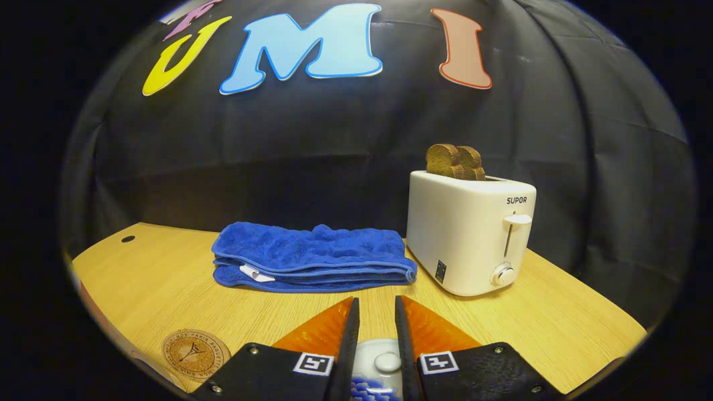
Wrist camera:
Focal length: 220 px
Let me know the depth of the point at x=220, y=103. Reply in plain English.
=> The camera is 34.8 centimetres from the point at x=220, y=103.
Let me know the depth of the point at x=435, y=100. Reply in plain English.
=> The camera is 38.4 centimetres from the point at x=435, y=100.
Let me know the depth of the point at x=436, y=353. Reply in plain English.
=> The camera is 6.0 centimetres from the point at x=436, y=353.
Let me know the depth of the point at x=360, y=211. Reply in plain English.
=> The camera is 43.1 centimetres from the point at x=360, y=211.
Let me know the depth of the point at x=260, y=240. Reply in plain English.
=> The camera is 34.2 centimetres from the point at x=260, y=240.
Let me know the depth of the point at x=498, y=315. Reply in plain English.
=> The camera is 17.2 centimetres from the point at x=498, y=315.
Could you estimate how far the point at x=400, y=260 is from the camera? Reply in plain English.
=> Approximately 28.4 centimetres.
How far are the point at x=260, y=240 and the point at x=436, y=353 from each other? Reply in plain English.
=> Best guess: 34.6 centimetres.
